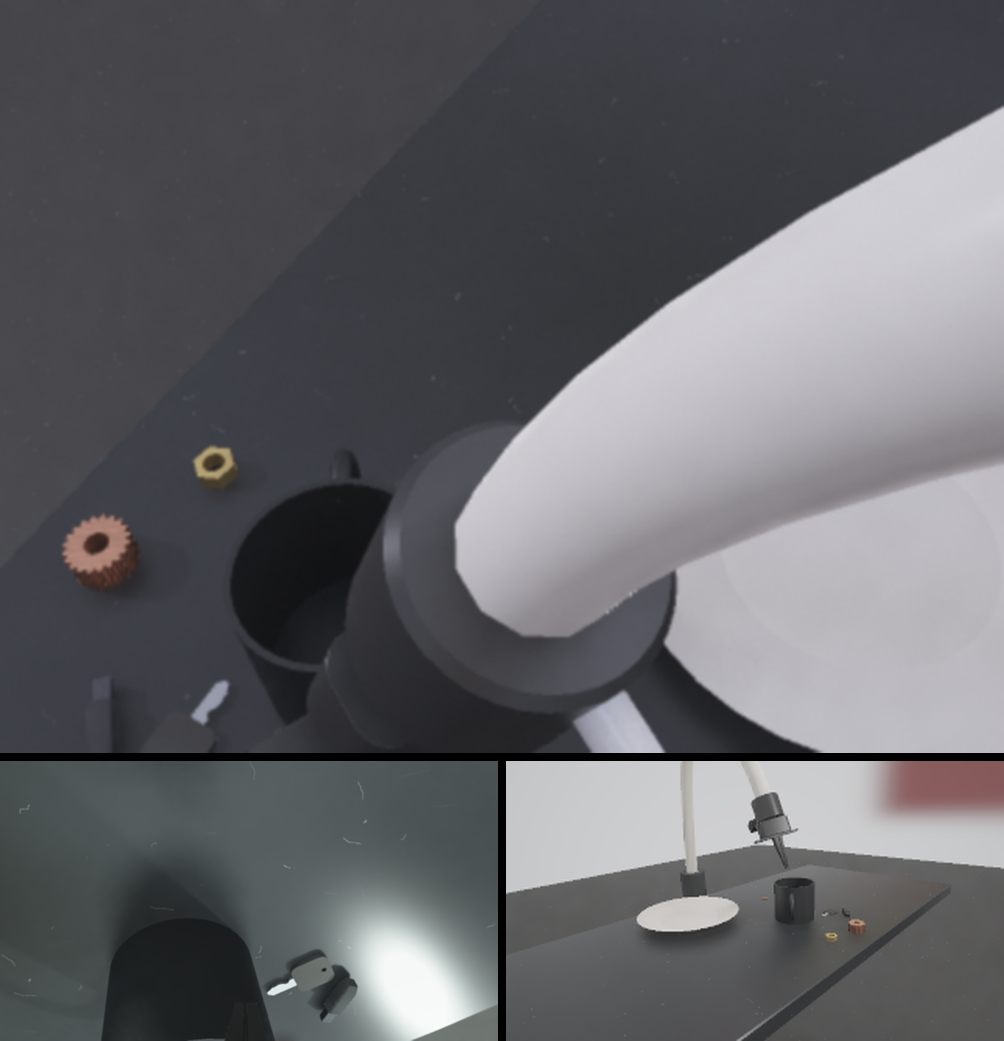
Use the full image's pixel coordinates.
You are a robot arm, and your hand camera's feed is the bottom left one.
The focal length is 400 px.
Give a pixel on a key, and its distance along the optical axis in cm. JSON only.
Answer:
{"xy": [306, 975], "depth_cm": 27.9}

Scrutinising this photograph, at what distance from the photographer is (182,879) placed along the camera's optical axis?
0.218 meters

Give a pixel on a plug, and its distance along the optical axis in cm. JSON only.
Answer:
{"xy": [338, 999], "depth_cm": 28.9}

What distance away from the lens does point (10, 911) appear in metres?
0.209

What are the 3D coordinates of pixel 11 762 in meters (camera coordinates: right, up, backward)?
(-0.101, 0.059, -0.168)

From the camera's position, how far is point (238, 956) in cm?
22.7

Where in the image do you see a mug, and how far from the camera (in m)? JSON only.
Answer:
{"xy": [181, 983], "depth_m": 0.192}

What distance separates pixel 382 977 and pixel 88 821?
0.231 m

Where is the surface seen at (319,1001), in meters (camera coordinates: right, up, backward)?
(0.054, -0.077, -0.305)

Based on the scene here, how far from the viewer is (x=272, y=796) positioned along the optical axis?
200 millimetres

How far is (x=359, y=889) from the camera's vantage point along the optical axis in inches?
9.71

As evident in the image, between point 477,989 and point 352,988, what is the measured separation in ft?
0.432

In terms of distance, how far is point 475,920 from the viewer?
11.21 inches

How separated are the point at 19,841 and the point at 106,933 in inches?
2.67

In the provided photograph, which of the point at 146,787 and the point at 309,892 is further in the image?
the point at 309,892

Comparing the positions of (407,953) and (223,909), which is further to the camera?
(407,953)

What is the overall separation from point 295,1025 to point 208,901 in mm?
146

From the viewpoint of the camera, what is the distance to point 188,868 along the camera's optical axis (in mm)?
215

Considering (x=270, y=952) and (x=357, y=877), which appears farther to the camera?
(x=270, y=952)

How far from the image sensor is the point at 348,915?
10.15 inches
